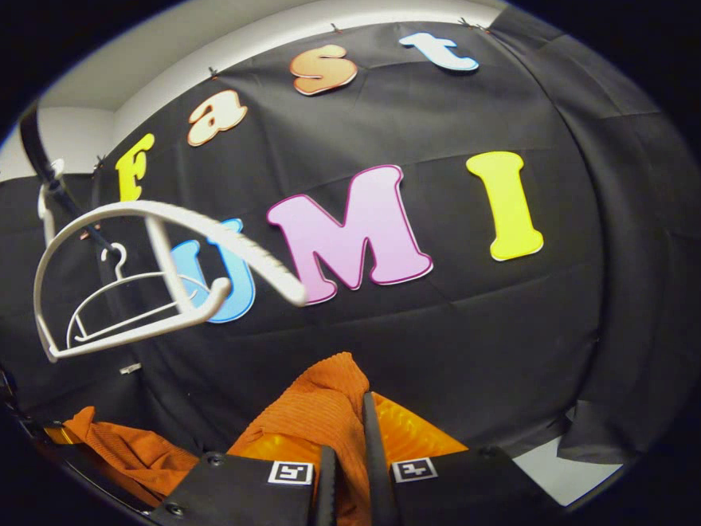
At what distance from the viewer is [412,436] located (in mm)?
77

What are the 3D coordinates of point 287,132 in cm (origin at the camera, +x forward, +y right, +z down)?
(60.3, -17.1, -41.3)

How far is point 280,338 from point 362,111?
732mm

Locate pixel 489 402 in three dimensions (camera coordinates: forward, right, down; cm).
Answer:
(58.1, 43.4, 47.3)

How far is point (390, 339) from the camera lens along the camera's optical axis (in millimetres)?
594

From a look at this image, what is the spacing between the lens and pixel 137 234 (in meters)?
0.685

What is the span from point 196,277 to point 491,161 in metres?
0.902

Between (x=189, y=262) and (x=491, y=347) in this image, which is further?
(x=189, y=262)

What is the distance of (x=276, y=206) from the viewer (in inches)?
24.60

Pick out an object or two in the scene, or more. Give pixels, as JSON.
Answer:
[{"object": "garment", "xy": [319, 407]}]

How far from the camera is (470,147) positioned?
1.712ft

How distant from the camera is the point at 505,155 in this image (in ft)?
1.645

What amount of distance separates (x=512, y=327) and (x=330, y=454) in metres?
0.648

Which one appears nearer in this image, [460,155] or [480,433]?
[460,155]

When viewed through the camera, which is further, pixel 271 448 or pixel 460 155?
pixel 460 155

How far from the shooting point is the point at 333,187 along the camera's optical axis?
1.960 feet

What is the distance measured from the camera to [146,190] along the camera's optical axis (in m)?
0.666

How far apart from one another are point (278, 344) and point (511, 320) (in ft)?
2.063
